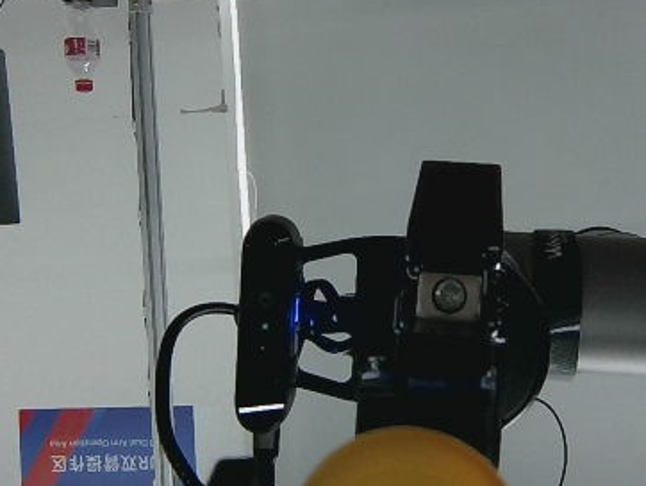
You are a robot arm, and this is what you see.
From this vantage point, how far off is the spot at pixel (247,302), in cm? I'd estimate 34.4 centimeters.
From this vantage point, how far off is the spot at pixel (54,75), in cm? I'd estimate 267.1 centimeters.
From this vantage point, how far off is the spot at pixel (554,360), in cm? I'd estimate 42.9 centimeters.
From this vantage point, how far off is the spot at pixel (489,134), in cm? I'd estimate 242.2 centimeters.
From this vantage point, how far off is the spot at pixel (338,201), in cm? I'd estimate 253.5 centimeters.
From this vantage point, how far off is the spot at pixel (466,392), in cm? I'd estimate 23.0 centimeters.
